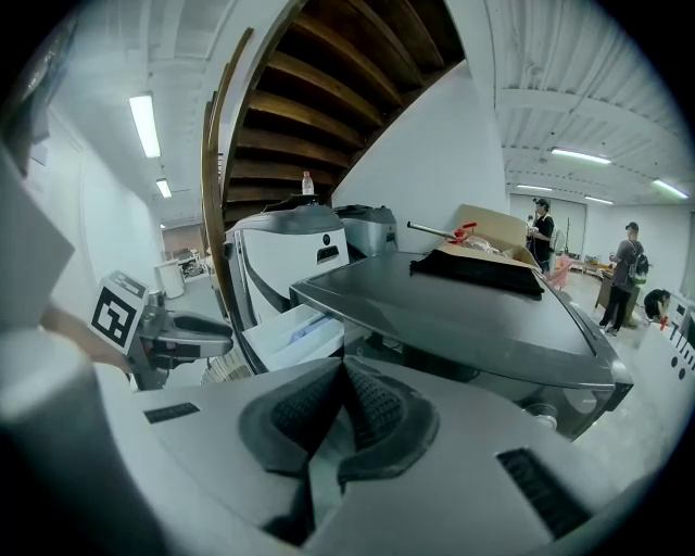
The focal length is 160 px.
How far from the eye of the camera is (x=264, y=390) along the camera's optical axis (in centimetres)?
6.3

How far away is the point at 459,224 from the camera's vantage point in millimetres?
1124

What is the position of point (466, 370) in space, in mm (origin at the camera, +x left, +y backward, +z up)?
(-125, -135, -99)

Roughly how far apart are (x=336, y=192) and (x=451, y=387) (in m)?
2.087

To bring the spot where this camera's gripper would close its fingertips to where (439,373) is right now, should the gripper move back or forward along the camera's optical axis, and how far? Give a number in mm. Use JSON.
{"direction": "forward", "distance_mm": 51}

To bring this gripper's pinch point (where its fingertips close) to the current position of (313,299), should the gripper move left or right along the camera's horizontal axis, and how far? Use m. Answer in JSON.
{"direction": "left", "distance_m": 0.058}

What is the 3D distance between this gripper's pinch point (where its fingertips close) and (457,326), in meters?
0.181

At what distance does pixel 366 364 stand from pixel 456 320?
0.598ft

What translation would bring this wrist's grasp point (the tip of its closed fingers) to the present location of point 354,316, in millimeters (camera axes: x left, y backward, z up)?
(-18, -136, -8)

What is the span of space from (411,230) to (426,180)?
48.0cm

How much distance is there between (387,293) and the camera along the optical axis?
0.314 m

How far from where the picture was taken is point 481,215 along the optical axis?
40.62 inches

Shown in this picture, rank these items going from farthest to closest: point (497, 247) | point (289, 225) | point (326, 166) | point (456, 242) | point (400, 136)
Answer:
point (326, 166), point (400, 136), point (497, 247), point (456, 242), point (289, 225)

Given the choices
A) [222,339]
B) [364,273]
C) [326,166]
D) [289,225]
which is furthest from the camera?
[326,166]

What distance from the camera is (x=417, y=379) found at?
0.074 metres

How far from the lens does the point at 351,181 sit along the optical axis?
168.6 centimetres

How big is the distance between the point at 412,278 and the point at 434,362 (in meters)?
0.250

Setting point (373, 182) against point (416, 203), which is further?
point (373, 182)

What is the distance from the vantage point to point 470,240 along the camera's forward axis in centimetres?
74.4

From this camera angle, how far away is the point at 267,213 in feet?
2.144

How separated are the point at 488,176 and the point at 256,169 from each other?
190.8 centimetres

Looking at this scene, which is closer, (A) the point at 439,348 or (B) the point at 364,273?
(A) the point at 439,348

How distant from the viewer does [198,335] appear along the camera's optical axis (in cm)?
16.9

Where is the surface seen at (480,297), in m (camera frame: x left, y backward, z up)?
(-0.255, -0.262, -0.040)

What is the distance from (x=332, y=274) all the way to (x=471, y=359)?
0.377 m

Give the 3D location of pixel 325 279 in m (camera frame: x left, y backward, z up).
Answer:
(0.056, -0.418, -0.009)

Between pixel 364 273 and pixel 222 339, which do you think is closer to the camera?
pixel 222 339
